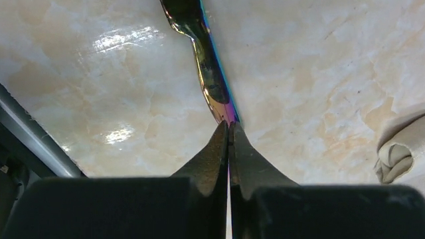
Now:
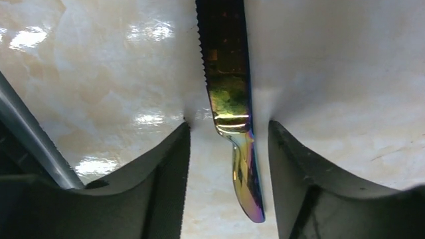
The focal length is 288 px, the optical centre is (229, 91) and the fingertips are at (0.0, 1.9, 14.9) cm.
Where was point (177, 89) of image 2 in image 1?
out of view
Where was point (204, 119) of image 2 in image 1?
[156, 20]
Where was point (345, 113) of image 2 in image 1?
out of view
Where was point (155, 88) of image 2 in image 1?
out of view
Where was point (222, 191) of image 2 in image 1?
[194, 111]
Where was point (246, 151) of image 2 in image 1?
[204, 46]
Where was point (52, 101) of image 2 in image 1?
out of view
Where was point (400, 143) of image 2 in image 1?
[345, 12]
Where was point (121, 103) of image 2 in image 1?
[67, 17]
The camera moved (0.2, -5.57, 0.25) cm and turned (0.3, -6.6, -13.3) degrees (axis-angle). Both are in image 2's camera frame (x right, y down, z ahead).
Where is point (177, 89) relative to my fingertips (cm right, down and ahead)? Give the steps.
In image 1: out of view, so can't triangulate
Depth by eye ≈ 13.4 cm
Right of the camera = (x - centre x) * depth / focal length = (177 - 229) * 13.4 / 288 = -2.4 cm
Down from the camera = (y - centre y) * depth / focal length = (89 - 91) * 13.4 / 288 = -0.1 cm
Offset = (right, down, depth) - fingertips = (-2.4, -0.1, 13.4) - (0.0, 1.9, 14.9) = (-2.4, -2.0, -1.5) cm
Between the fingers? no
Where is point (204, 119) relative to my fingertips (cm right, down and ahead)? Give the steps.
In image 1: (156, 20)
Lens distortion: small
Corrected for the turn = (156, 20) rotated by (-0.3, 6.6, 13.3) degrees = (208, 12)
Shift in y = 12 - 119 = -107 px
Pixels from centre = 12 - 91 = -79 px
Depth = (focal length * move down - pixels from centre * move ahead) / shift = (288 * (-5.57) - (-79) * 0.25) / (-107) = (-1604.16 - (-19.75)) / (-107) = -1584.41 / (-107) = 14.8 cm
Right of the camera = (x - centre x) * depth / focal length = (204 - 229) * 14.8 / 288 = -1.3 cm
Down from the camera = (y - centre y) * depth / focal length = (119 - 91) * 14.8 / 288 = 1.4 cm
Offset = (right, down, depth) - fingertips = (-1.3, 1.4, 14.8) - (0.0, 1.9, 14.9) = (-1.3, -0.5, -0.1) cm
Between the fingers? yes
